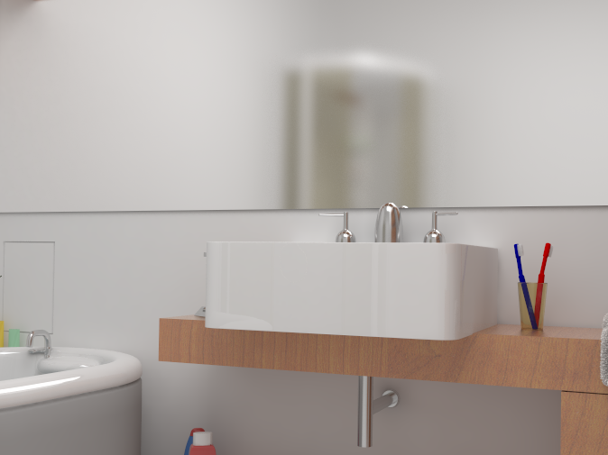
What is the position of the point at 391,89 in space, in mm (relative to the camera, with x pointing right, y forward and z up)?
(262, 2412, 415)

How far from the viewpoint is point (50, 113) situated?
2934 millimetres

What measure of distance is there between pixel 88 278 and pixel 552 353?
1.67 meters

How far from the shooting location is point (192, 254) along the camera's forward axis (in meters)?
2.67

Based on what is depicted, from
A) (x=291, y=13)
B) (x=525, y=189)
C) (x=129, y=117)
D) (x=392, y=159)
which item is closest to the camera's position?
(x=525, y=189)

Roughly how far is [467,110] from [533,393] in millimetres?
827

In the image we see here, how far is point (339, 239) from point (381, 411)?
0.53m

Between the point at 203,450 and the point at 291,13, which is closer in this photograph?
the point at 203,450

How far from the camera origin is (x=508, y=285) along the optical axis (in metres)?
2.25

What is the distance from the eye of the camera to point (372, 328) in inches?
72.3

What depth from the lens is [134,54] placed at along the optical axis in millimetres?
2794

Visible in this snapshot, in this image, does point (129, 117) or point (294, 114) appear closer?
point (294, 114)

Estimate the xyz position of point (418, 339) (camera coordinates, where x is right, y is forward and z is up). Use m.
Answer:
(0.28, 1.98, -0.28)

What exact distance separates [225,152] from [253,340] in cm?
73

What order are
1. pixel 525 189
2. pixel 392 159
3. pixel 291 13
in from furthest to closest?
pixel 291 13 → pixel 392 159 → pixel 525 189

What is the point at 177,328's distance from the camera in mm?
2266

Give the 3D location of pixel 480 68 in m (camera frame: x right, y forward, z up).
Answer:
(0.51, 2.31, 0.46)

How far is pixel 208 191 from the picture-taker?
8.70ft

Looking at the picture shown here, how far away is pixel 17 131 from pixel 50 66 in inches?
10.8

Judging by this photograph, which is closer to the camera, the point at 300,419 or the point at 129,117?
the point at 300,419

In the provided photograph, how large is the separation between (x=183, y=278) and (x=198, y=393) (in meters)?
0.38

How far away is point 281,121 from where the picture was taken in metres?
2.55

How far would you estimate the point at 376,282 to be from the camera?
1.84 meters
